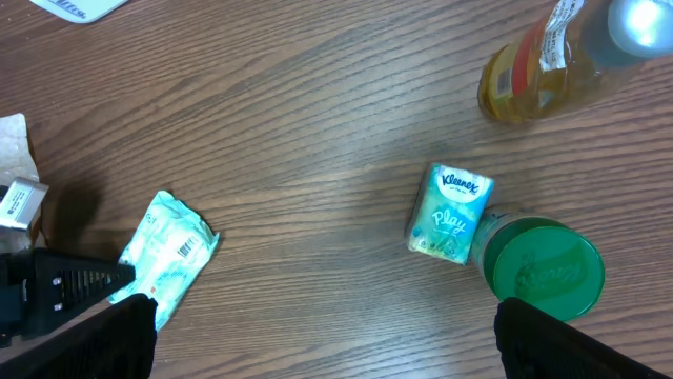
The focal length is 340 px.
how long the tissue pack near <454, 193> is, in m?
About 0.074 meters.

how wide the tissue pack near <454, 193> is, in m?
About 0.049 meters.

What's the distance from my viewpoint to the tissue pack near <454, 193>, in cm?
About 26.6 centimeters.

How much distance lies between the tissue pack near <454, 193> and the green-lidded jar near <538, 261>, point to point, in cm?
About 7.6 centimeters.

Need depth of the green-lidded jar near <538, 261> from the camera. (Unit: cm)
About 21.4 centimeters.

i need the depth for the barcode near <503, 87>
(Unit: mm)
About 229 millimeters.

